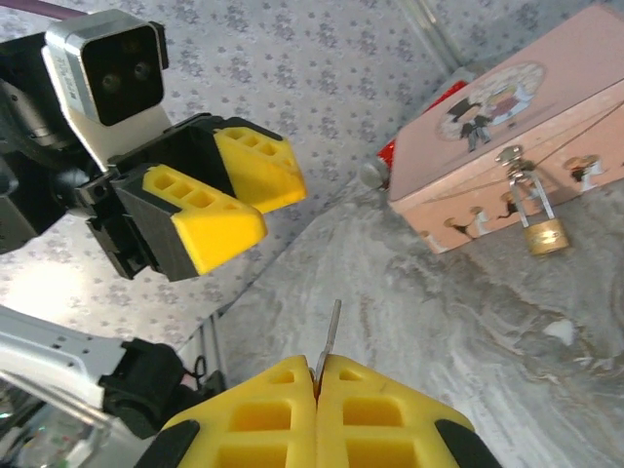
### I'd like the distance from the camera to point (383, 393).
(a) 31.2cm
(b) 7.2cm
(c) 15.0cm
(b) 7.2cm

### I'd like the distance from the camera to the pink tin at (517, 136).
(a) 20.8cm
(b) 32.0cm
(b) 32.0cm

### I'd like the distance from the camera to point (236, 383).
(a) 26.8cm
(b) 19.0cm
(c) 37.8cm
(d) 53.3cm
(d) 53.3cm

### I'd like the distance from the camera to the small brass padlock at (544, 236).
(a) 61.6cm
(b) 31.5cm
(b) 31.5cm

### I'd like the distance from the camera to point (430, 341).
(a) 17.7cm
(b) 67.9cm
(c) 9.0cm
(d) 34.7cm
(d) 34.7cm

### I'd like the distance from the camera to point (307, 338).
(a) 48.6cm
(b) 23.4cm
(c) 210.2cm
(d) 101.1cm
(a) 48.6cm

